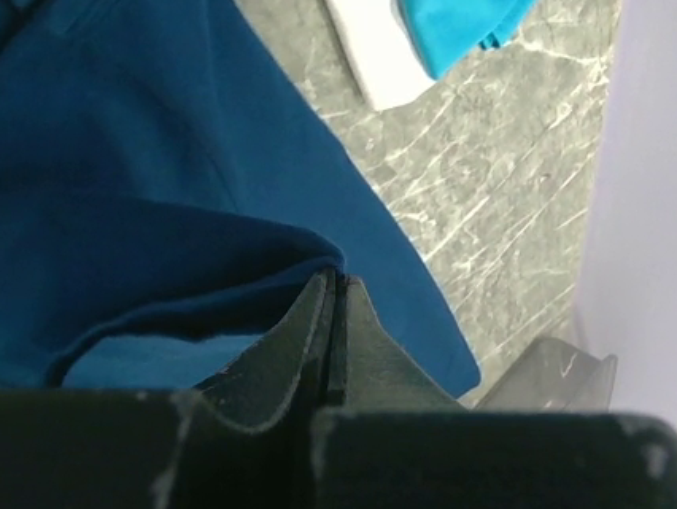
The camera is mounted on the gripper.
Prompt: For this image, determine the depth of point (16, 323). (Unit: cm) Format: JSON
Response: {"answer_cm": 22.7}

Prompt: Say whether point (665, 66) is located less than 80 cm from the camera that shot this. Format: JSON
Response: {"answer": true}

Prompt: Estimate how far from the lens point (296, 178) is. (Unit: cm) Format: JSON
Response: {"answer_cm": 32.0}

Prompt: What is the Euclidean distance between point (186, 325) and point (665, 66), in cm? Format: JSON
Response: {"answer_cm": 46.3}

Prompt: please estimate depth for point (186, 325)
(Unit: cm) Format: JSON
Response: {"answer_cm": 19.7}

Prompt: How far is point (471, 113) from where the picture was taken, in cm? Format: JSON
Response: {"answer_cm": 41.9}

